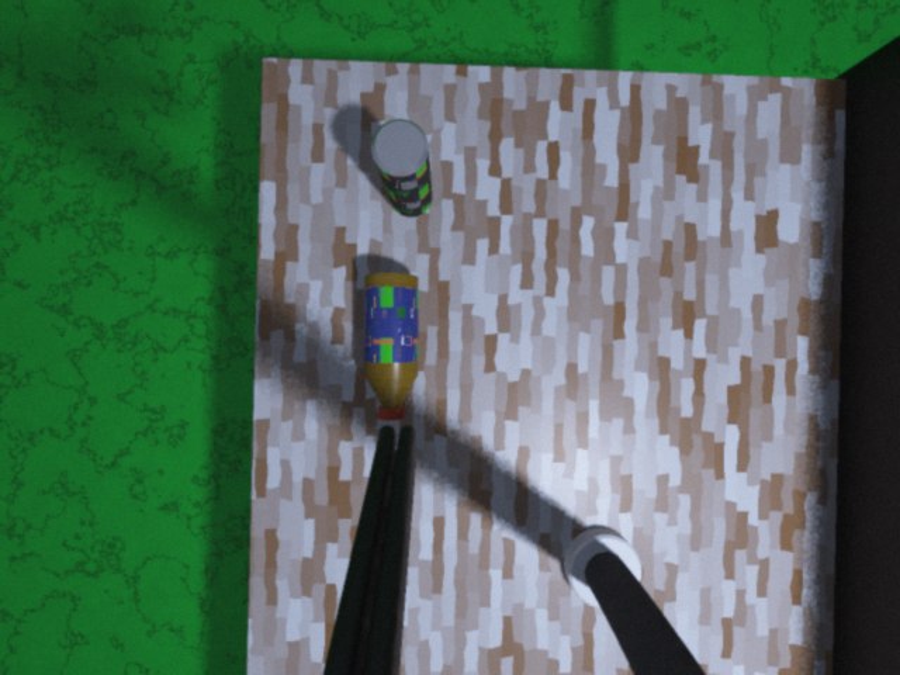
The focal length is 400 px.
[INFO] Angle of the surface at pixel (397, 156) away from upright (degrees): 90
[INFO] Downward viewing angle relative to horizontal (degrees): 89
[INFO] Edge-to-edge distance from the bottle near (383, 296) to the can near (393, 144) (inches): 3.1
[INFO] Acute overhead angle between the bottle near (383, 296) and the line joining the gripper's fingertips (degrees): 90
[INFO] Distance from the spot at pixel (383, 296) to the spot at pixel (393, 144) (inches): 5.9
